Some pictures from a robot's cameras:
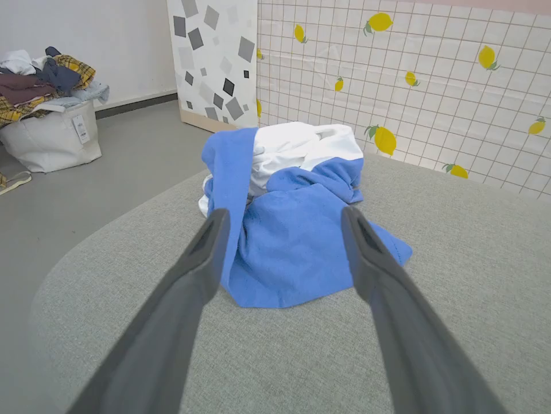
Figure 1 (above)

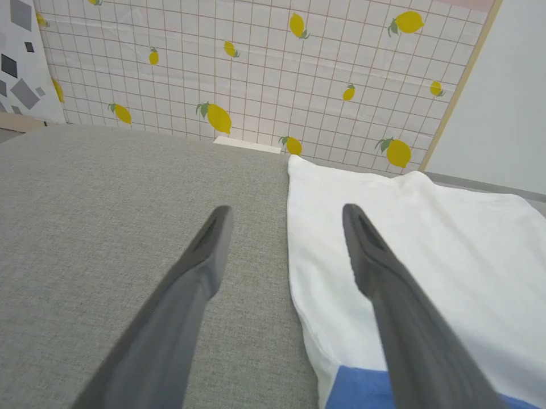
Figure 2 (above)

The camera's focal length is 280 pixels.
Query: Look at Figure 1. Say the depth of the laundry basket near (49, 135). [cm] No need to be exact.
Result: It's 104 centimetres away.
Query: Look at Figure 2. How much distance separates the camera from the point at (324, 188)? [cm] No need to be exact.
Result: About 34 centimetres from the camera.
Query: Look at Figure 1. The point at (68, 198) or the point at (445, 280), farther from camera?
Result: The point at (68, 198) is more distant.
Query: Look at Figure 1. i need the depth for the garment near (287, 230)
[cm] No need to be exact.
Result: 26 centimetres.
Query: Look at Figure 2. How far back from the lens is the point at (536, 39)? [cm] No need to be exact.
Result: About 78 centimetres.
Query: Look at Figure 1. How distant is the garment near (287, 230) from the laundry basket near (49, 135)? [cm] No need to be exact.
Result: 122 centimetres
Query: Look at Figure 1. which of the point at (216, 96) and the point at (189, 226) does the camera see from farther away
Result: I'd go with the point at (216, 96).
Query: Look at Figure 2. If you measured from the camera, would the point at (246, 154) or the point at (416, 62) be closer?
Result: The point at (246, 154), by the look of it.
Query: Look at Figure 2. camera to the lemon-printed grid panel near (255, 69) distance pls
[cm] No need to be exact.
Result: Close to 80 centimetres.
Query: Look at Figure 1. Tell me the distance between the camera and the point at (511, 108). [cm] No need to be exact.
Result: It's roughly 75 centimetres from the lens.
